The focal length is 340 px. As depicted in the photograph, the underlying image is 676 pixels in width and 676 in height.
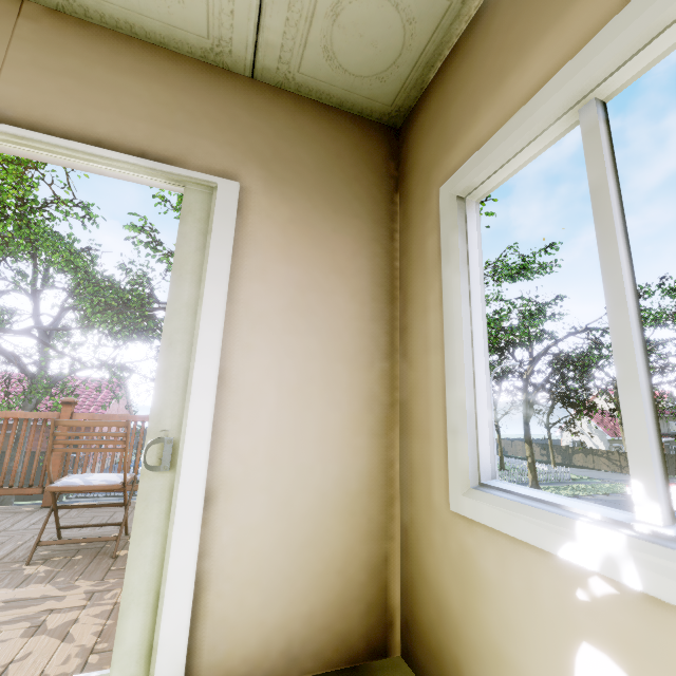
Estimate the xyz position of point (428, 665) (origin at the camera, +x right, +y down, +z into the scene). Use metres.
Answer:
(0.36, 1.29, 1.33)

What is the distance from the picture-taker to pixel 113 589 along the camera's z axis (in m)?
1.96

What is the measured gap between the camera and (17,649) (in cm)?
146

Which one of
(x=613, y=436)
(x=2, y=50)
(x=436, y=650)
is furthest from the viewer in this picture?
(x=613, y=436)

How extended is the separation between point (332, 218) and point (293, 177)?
0.96 ft

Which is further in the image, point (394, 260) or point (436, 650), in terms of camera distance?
point (394, 260)

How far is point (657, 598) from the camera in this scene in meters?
0.70

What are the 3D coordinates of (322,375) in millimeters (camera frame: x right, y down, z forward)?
(-74, 182, 1643)

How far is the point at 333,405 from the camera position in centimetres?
163

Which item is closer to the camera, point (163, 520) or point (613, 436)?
point (163, 520)

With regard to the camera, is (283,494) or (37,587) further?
(37,587)

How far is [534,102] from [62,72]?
1.96 meters

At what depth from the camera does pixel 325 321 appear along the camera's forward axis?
170 centimetres

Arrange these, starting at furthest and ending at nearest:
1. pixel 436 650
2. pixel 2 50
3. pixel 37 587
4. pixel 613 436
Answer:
pixel 613 436
pixel 37 587
pixel 2 50
pixel 436 650

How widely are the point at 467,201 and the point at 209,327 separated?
1.25 meters

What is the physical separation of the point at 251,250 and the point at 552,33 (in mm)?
1365

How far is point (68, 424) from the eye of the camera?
92.6 inches

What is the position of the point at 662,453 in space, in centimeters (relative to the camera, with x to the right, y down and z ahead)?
(75, 27, 78)

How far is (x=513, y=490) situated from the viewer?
1095 mm

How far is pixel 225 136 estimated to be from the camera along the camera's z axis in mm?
1713

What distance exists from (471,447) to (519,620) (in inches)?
19.7

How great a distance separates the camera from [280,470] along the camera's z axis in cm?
149

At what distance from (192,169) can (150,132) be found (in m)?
0.24
